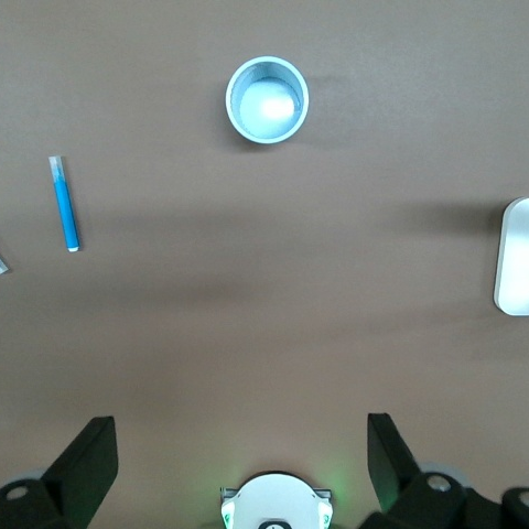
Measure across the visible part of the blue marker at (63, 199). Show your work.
Actual span ≈ 13.2 cm
Endpoints: (55, 157), (74, 252)
Span in the image = sqrt((74 - 55)^2 + (252 - 157)^2) = 97 px
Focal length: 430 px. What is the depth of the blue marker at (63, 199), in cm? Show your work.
Distance = focal length * actual span / span in the image = 430 * 13.2 / 97 = 58.5 cm
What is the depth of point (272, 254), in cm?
60.7
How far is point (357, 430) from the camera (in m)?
0.68
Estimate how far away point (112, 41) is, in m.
0.54
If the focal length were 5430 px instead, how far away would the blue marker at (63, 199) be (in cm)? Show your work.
Distance = focal length * actual span / span in the image = 5430 * 13.2 / 97 = 738.9 cm
